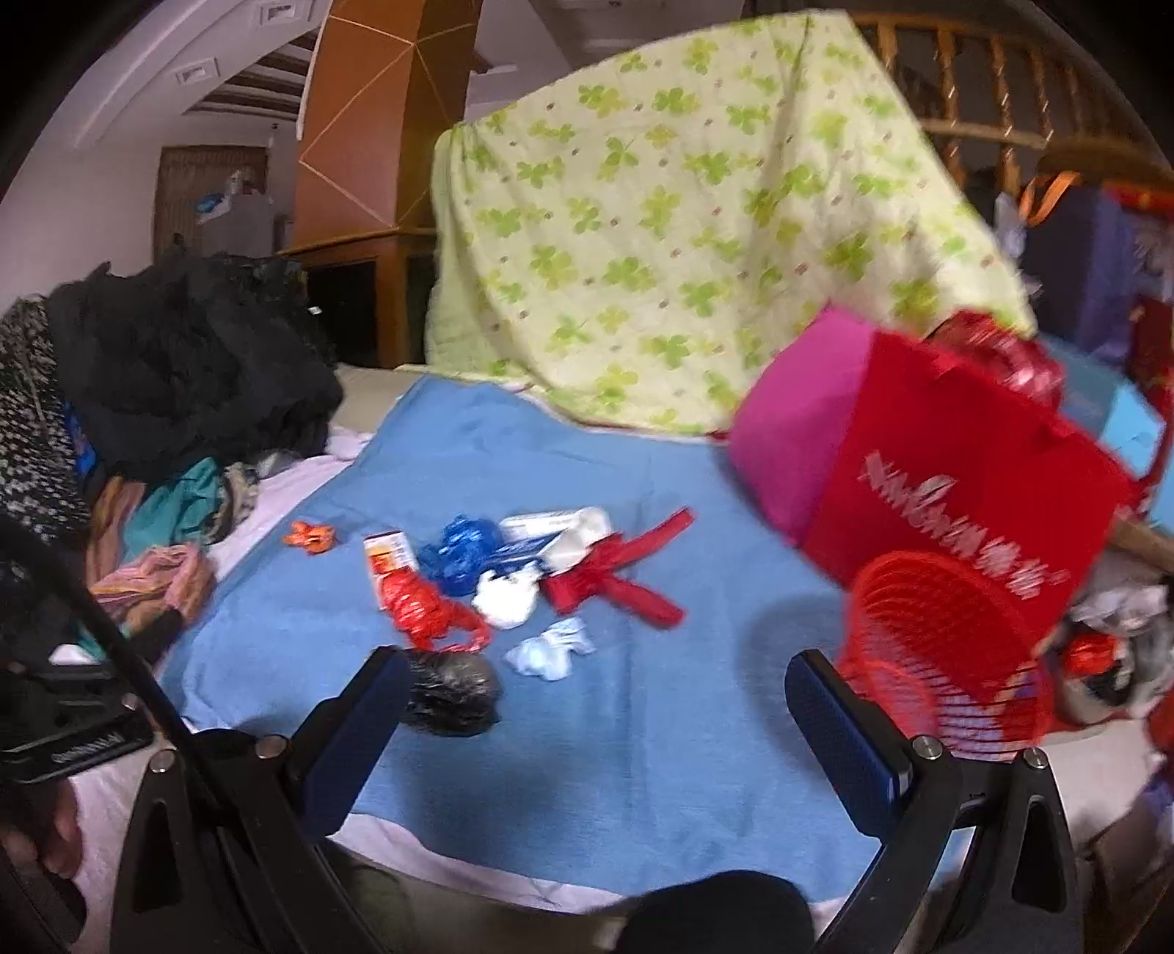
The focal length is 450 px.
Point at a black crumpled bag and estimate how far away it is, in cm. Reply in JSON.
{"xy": [450, 688], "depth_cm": 33.5}
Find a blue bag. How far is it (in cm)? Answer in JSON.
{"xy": [461, 551], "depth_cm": 48.4}
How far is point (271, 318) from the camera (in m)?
0.715
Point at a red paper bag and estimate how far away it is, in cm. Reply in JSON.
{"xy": [976, 470], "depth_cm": 30.7}
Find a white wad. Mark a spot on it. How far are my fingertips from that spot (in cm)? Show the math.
Where the fingertips would meet: pixel (598, 641), depth ≈ 12.9 cm
White wad: pixel (505, 601), depth ≈ 43.5 cm
Ahead = object depth − fingertip depth = 43.5 − 12.9 = 30.6 cm
Right of the fingertips ≈ -8.9 cm
Down from the fingertips ≈ 4.6 cm
Straight-line distance = √(ahead² + right² + down²) = √(30.6² + (-8.9)² + 4.6²) = 32.2 cm
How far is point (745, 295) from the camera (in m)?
0.978
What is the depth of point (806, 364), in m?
0.641
